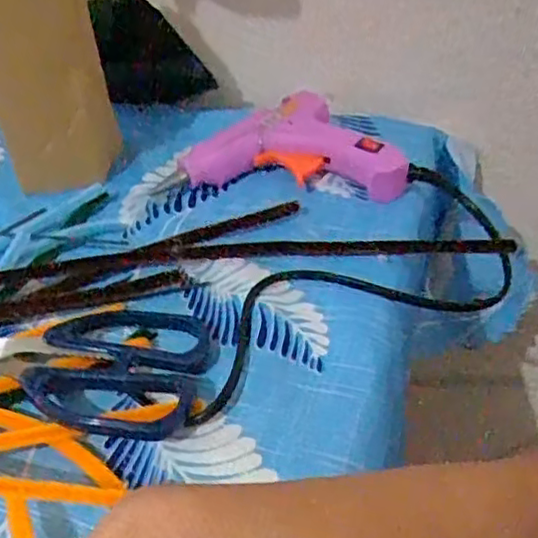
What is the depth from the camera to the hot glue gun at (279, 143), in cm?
39.7
